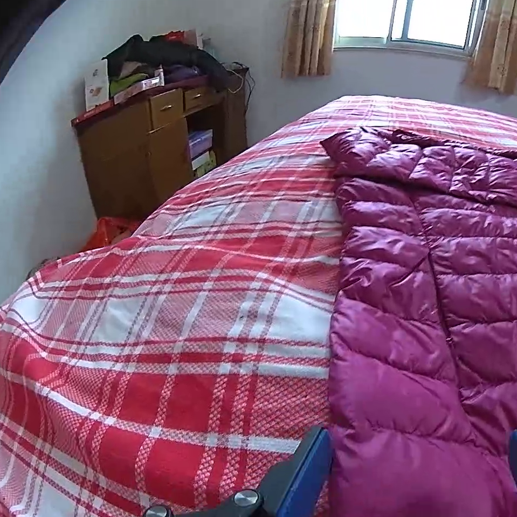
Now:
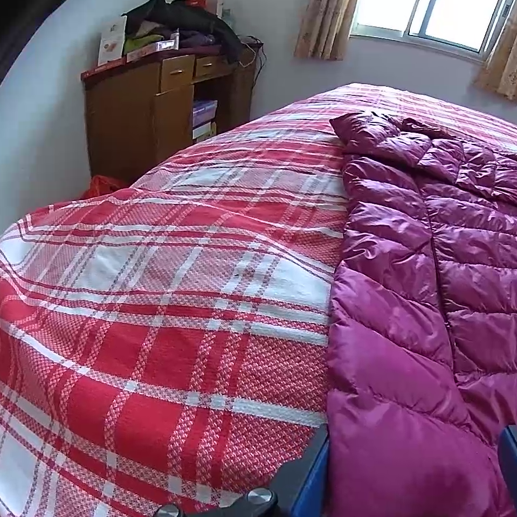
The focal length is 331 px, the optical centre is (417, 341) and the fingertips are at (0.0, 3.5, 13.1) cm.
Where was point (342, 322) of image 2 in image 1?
[340, 357]
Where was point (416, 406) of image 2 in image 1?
[416, 430]
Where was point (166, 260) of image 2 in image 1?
[175, 308]
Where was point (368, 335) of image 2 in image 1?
[367, 365]
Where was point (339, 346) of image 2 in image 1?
[338, 382]
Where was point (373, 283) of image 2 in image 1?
[372, 310]
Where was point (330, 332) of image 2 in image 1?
[330, 368]
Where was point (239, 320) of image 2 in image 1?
[247, 362]
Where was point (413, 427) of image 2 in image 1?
[411, 453]
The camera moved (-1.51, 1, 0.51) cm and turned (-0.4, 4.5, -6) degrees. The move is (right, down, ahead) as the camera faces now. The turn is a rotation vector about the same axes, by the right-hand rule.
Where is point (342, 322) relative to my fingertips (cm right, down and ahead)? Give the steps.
Match in image 1: (340, 357)
Lens distortion: small
With the camera's turn undone = (340, 357) rotated by (0.4, -4.5, 6) degrees = (311, 345)
Shift in x = 311 - 342 = -31 px
Pixels from centre = 311 - 417 = -106 px
Depth = (focal length · move right - pixels from centre · move ahead) / shift = (331 · (-1.51) - (-106) · 0.51) / (-31) = (-499.81 - (-54.06)) / (-31) = -445.75 / (-31) = 14.4 cm
Right of the camera = (x - centre x) · depth / focal length = (342 - 417) · 14.4 / 331 = -3.3 cm
Down from the camera = (y - centre y) · depth / focal length = (322 - 341) · 14.4 / 331 = -0.8 cm
From the fingertips = (right, down, depth) - fingertips = (-3.3, -0.8, 14.4) - (0.0, 3.5, 13.1) = (-3.3, -4.3, 1.3) cm
Would closing now pinch that exact spot? no
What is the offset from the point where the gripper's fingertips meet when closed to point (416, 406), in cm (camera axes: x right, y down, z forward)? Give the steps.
Match in image 1: (416, 430)
Lens distortion: small
With the camera's turn undone = (416, 430) rotated by (0.4, -4.5, 6) degrees = (381, 426)
Shift in x = 381 - 416 = -35 px
Pixels from centre = 381 - 417 = -36 px
Depth = (focal length · move right - pixels from centre · move ahead) / shift = (331 · (-1.51) - (-36) · 0.51) / (-35) = (-499.81 - (-18.36)) / (-35) = -481.45 / (-35) = 13.8 cm
Right of the camera = (x - centre x) · depth / focal length = (416 - 417) · 13.8 / 331 = 0.0 cm
Down from the camera = (y - centre y) · depth / focal length = (406 - 341) · 13.8 / 331 = 2.7 cm
From the fingertips = (right, down, depth) - fingertips = (0.0, 2.7, 13.8) - (0.0, 3.5, 13.1) = (0.0, -0.8, 0.7) cm
Would closing now pinch that exact spot? maybe
